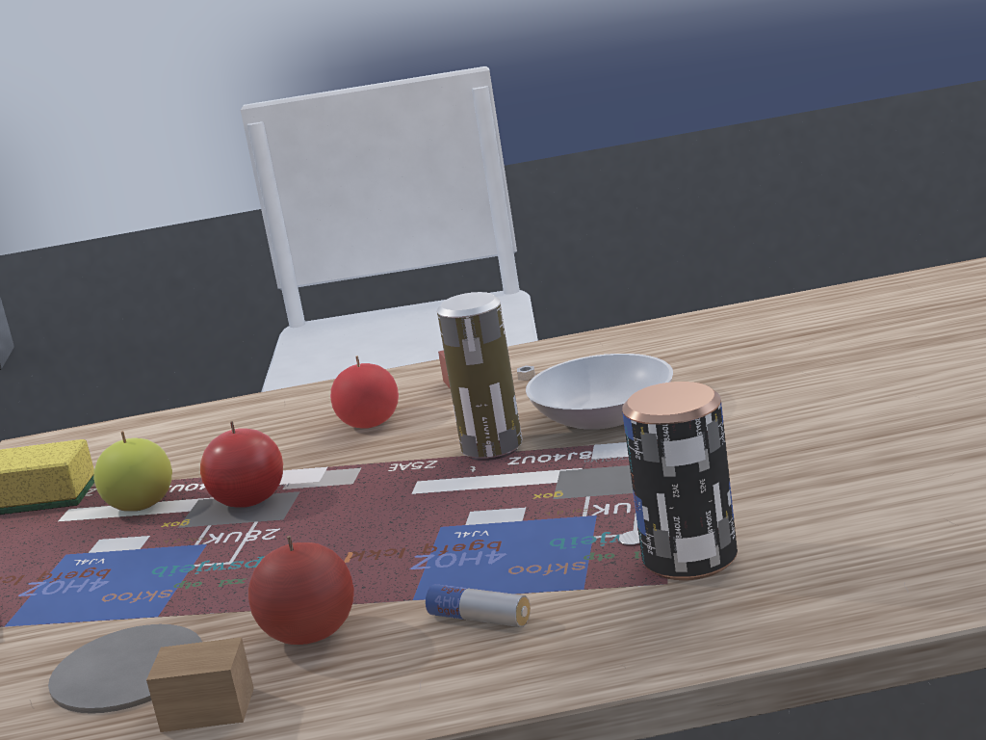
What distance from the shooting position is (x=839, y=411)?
124.1 cm

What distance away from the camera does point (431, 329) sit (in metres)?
2.489

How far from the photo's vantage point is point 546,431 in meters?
1.298

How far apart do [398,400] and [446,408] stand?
48mm

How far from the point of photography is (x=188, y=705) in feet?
3.049

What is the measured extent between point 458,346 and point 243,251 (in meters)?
3.974

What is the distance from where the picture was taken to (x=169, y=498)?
128.5 cm

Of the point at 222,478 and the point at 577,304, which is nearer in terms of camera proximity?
the point at 222,478

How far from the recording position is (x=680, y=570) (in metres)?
1.009

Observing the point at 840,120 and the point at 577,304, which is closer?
the point at 577,304

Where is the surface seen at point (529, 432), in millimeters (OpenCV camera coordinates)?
(31, 54, 1302)

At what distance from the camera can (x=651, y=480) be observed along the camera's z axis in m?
0.992

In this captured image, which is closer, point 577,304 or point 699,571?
point 699,571

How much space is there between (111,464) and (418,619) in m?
0.356

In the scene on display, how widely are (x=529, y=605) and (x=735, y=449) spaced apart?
28.4 centimetres

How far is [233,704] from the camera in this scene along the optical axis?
36.56 inches

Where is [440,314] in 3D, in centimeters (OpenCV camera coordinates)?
(-4.3, -4.5, 122.3)
